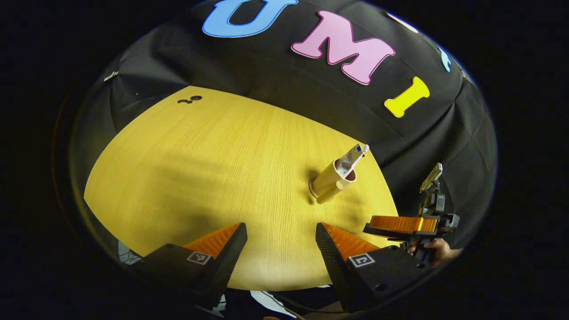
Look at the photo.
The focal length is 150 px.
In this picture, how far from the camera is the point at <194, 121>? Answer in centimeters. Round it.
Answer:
40 centimeters
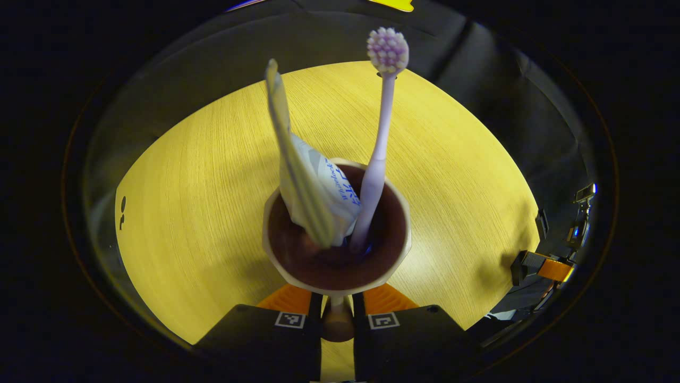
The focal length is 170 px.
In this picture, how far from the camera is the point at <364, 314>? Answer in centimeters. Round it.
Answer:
7 centimeters
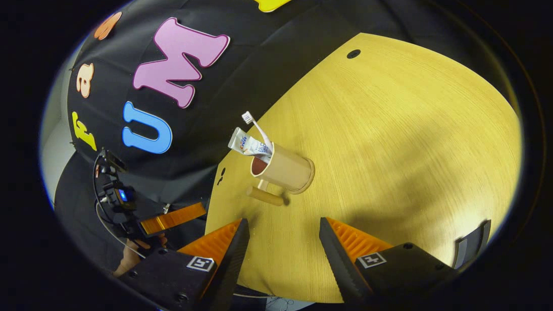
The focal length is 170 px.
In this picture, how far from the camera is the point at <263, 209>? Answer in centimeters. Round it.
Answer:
39 centimeters
